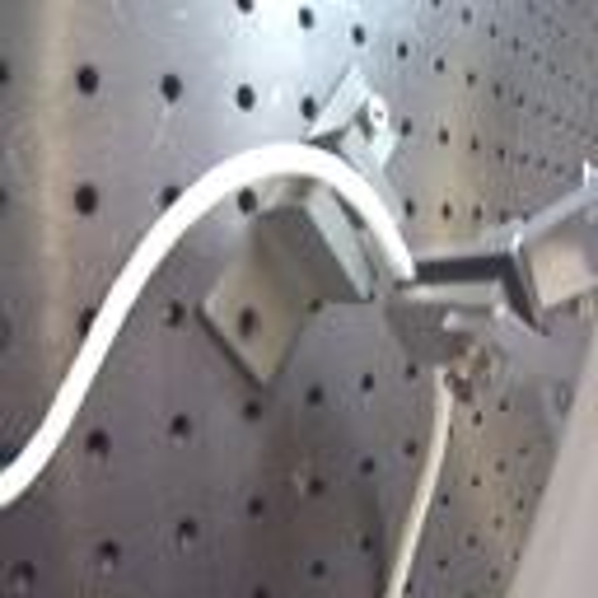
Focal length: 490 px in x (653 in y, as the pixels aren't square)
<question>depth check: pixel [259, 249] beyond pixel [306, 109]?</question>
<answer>No</answer>
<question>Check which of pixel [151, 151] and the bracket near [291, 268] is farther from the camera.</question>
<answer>bracket near [291, 268]</answer>
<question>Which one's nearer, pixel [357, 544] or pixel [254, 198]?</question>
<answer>pixel [254, 198]</answer>
